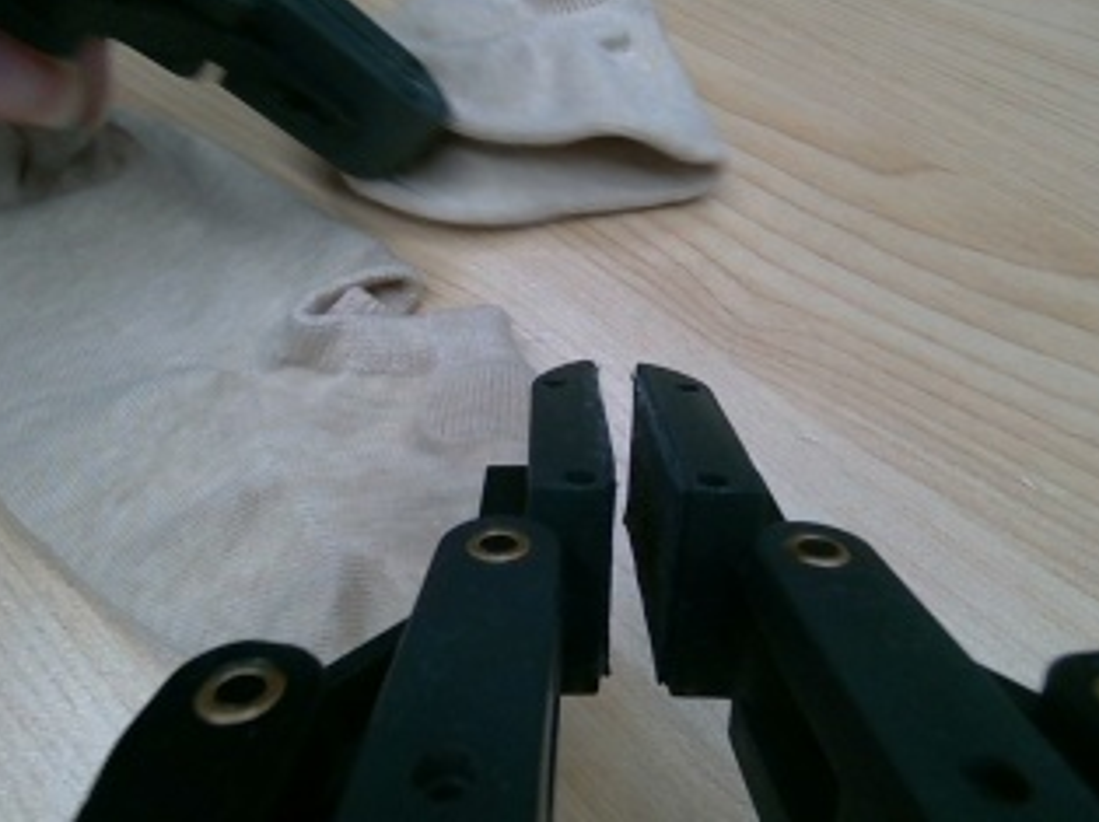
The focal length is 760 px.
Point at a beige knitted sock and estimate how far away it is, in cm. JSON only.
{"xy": [236, 428], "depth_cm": 14.1}
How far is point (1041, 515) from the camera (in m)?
0.136
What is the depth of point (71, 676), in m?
0.122
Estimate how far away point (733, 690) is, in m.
0.079
